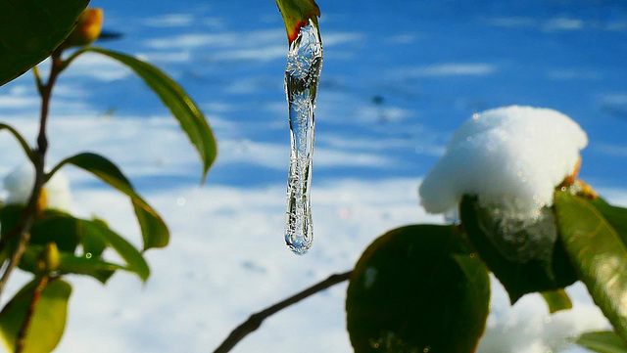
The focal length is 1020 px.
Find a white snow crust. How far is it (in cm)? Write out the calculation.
Position in the image: (505, 160)
Edges: (420, 192), (585, 133)
Apparent span = sqrt((585 - 420)^2 + (192 - 133)^2) = 175 px
Actual span: about 6.5 cm
Distance from the camera = focal length * actual span / apparent span = 1020 * 6.5 / 175 = 37.9 cm
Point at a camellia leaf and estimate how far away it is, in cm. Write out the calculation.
Position in the image: (171, 102)
Edges: (87, 47), (217, 151)
Apparent span = sqrt((217 - 87)^2 + (151 - 47)^2) = 166 px
Actual span: about 7.3 cm
Distance from the camera = focal length * actual span / apparent span = 1020 * 7.3 / 166 = 44.9 cm
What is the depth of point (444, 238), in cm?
37.2
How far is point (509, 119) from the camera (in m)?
0.396
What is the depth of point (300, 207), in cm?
31.9
